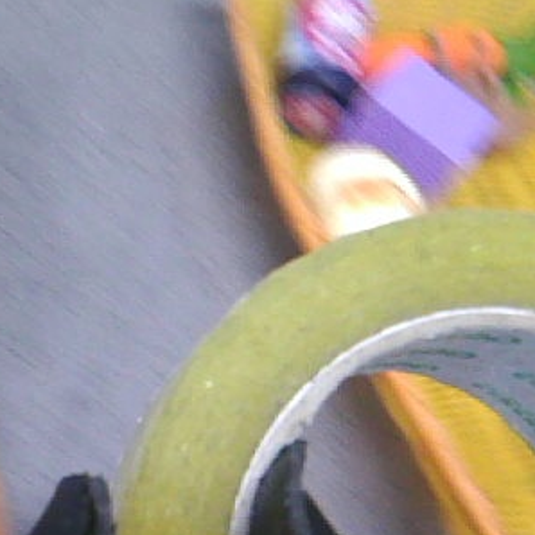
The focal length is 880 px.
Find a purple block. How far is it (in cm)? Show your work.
Location: (413, 115)
Opposite edges: (364, 89), (474, 162)
Apparent size = sqrt((474 - 364)^2 + (162 - 89)^2) = 132 px
Real size: about 7.3 cm
Depth = focal length * real size / apparent size = 880 * 7.3 / 132 = 48.7 cm
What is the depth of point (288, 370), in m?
0.116
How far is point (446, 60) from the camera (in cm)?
57.0
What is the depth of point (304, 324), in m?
0.117
